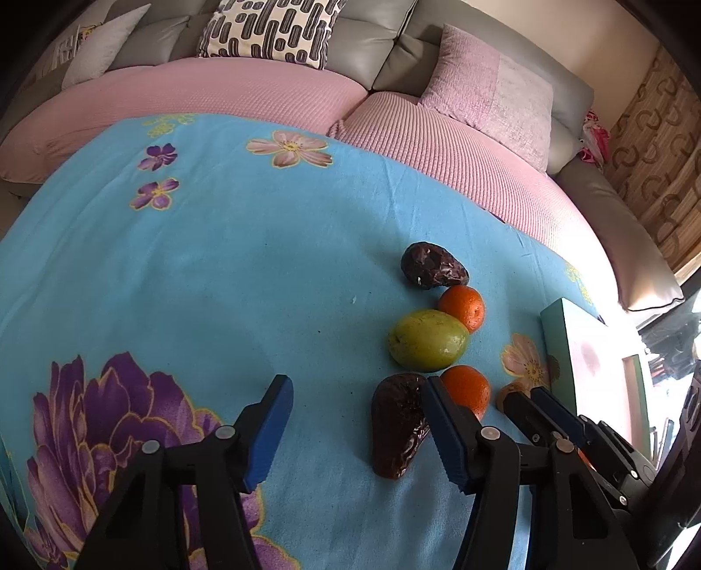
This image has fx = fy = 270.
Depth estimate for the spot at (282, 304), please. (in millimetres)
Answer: 154 millimetres.
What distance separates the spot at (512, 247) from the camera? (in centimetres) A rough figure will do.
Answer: 27 centimetres.
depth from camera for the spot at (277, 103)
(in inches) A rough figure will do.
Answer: 13 inches.
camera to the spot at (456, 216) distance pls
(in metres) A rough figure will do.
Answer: 0.26 metres.
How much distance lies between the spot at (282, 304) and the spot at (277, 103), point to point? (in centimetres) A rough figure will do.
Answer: 37 centimetres.
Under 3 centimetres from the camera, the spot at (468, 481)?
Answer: No.
